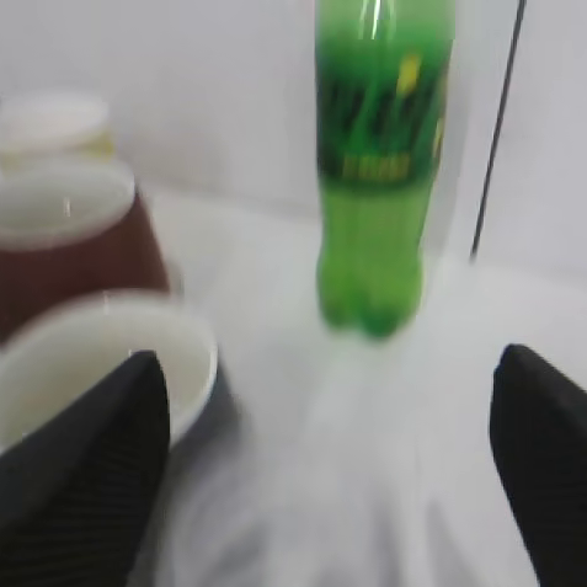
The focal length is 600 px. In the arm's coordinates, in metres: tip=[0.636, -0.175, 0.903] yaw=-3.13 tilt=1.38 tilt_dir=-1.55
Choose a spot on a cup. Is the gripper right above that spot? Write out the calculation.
Cup: at (39, 263)
Going straight down, the gripper lands: below the picture
Error right in the picture: about -0.124 m
Error up in the picture: about 0.132 m
Picture right, in the arm's axes = (cos(yaw), sin(yaw)) = (cos(-3.13), sin(-3.13)) = (-1.000, -0.012)
Picture up, in the arm's axes = (-sin(yaw), cos(yaw)) = (0.012, -1.000)
Move = error right * picture right + error up * picture up = -0.124 * (-1.000, -0.012) + 0.132 * (0.012, -1.000) = (0.126, -0.131) m
New position = tip + move = (0.636, -0.175) + (0.126, -0.131) = (0.762, -0.306) m
Distance to move = sqrt(0.126^2 + (-0.131)^2) = 0.182 m
Lined up (within 0.02 m)? 0.182 >= 0.02, so no
